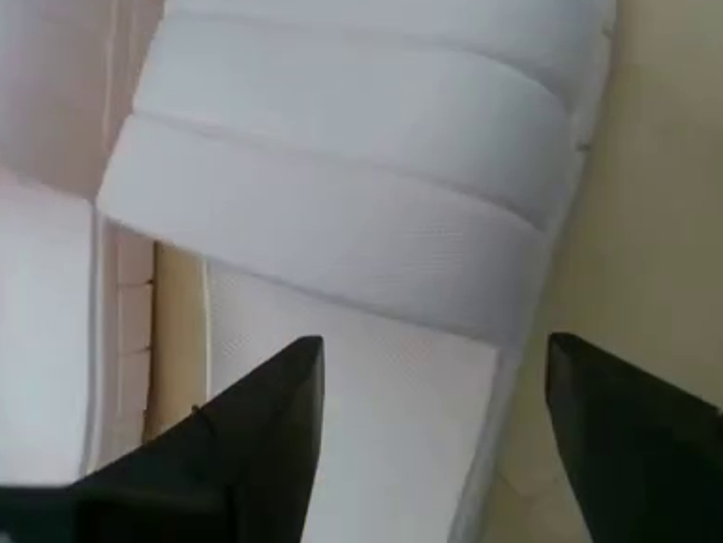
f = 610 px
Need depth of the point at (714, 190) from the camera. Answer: roughly 12.6 centimeters
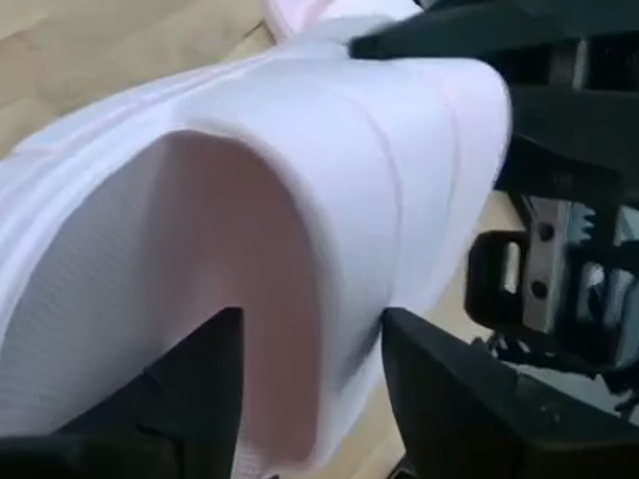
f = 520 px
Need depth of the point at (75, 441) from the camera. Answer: roughly 3.4 centimeters
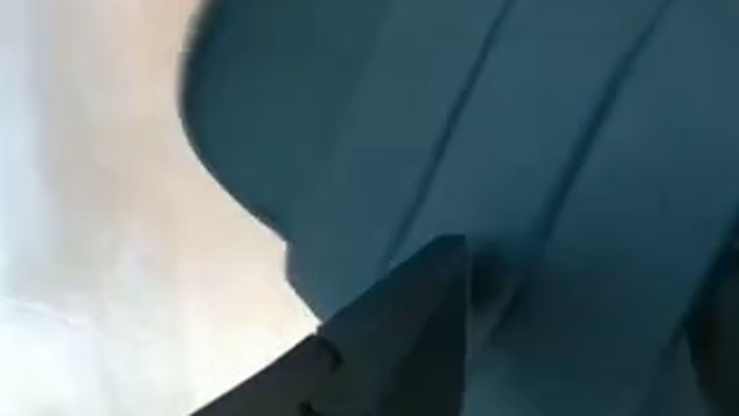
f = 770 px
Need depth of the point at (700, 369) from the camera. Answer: roughly 9.4 centimeters
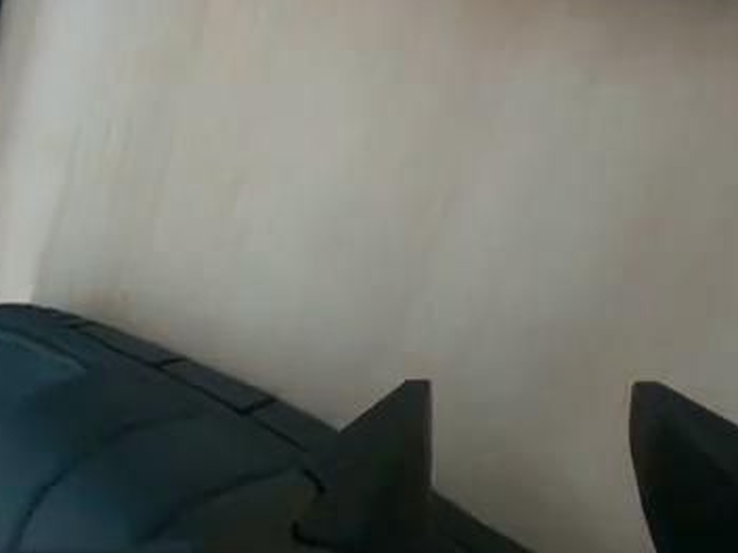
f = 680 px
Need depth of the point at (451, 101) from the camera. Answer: roughly 28.2 centimeters
